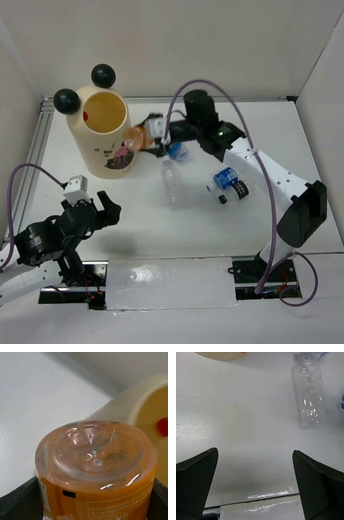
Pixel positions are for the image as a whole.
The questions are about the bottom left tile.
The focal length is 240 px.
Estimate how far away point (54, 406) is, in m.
0.548
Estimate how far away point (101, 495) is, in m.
0.104
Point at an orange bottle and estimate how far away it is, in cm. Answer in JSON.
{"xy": [96, 501], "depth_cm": 10.5}
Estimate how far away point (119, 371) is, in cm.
70.7
